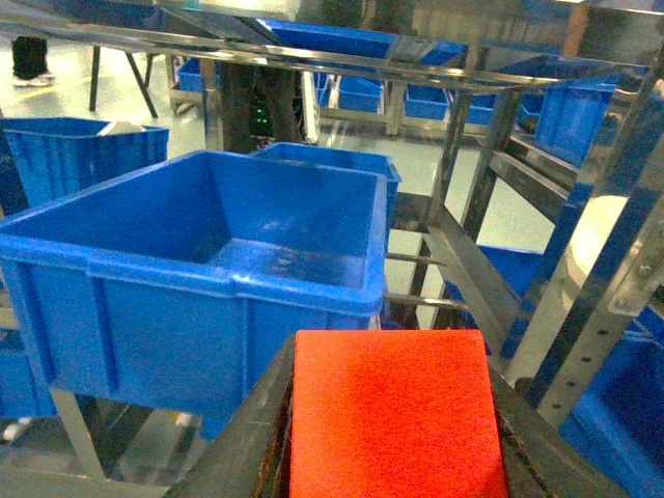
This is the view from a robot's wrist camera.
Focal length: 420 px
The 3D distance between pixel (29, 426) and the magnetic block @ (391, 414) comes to 109cm.
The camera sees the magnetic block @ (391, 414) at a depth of 7cm.
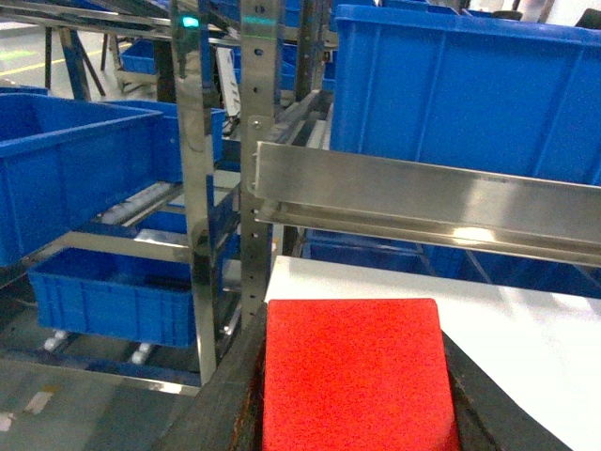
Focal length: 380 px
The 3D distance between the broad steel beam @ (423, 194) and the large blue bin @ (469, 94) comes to 11cm.
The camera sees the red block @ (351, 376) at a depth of 7cm.
